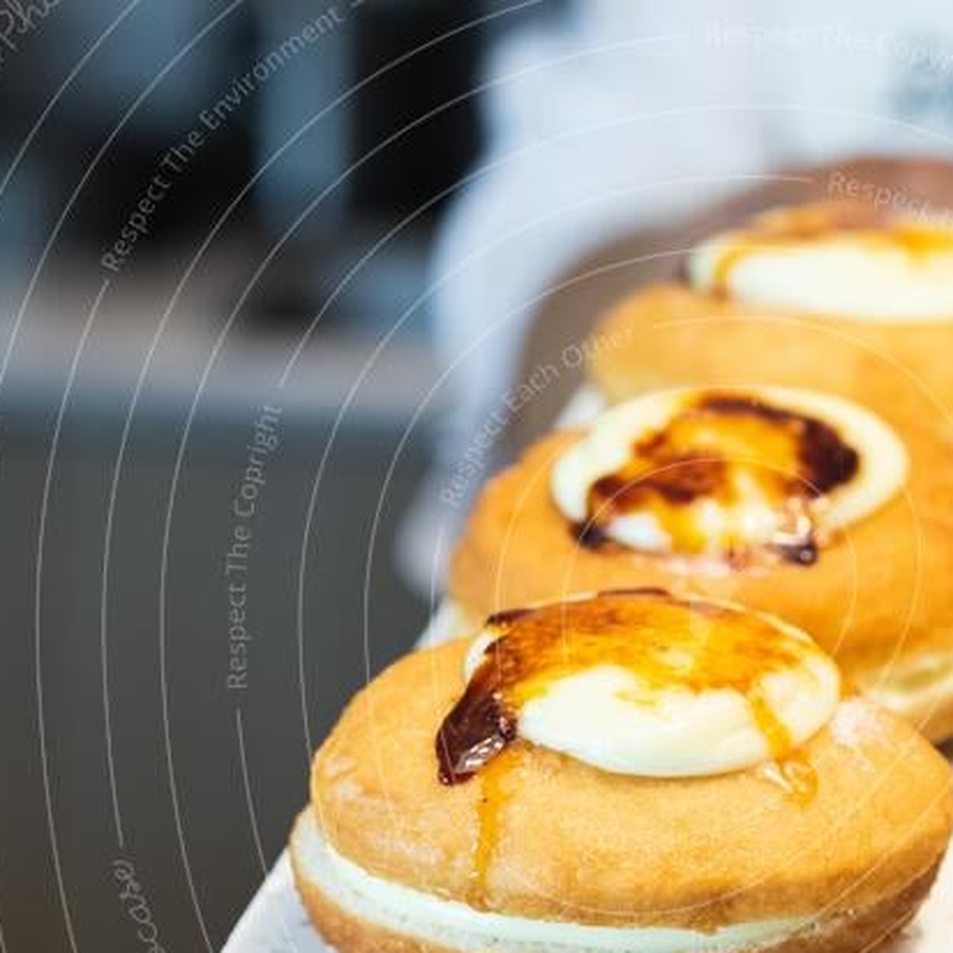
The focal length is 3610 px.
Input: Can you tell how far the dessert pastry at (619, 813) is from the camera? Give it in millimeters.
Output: 549 mm.
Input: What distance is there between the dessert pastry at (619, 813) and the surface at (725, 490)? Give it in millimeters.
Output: 95 mm.
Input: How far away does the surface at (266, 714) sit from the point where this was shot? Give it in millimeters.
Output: 617 mm.
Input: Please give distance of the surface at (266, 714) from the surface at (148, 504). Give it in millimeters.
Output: 42 mm.
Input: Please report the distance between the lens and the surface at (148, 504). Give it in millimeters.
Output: 620 mm.
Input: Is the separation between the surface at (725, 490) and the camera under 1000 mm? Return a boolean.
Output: True
